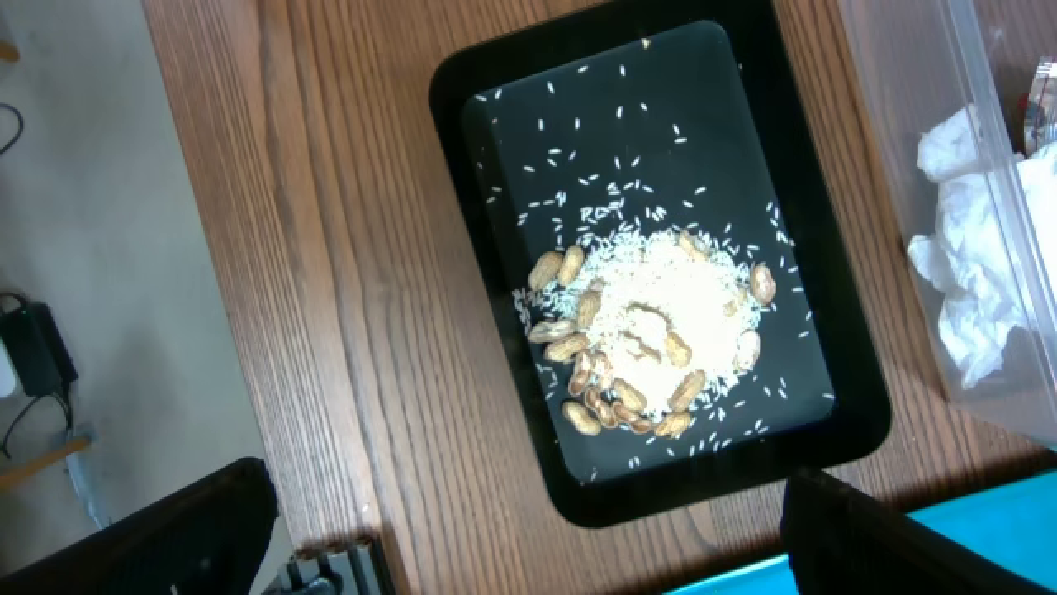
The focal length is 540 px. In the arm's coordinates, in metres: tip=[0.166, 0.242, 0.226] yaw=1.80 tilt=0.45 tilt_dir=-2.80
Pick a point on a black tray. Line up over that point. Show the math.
Black tray: pixel (714, 38)
Going straight down, the gripper lands at: (547, 350)
Offset right in the picture ≈ 0.097 m
Offset up in the picture ≈ 0.187 m
Picture right, in the arm's axes = (cos(yaw), sin(yaw)) = (cos(1.80), sin(1.80)) = (-0.227, 0.974)
Picture up, in the arm's axes = (-sin(yaw), cos(yaw)) = (-0.974, -0.227)
Move = offset right × picture right + offset up × picture up = 0.097 × (-0.227, 0.974) + 0.187 × (-0.974, -0.227) = (-0.204, 0.052) m
Target = tip + move = (0.166, 0.242) + (-0.204, 0.052) = (-0.038, 0.294) m
Distance to move = √((-0.204)² + 0.052²) = 0.211 m
Lined up already (within 0.02 m)? 0.211 ≥ 0.02, so no
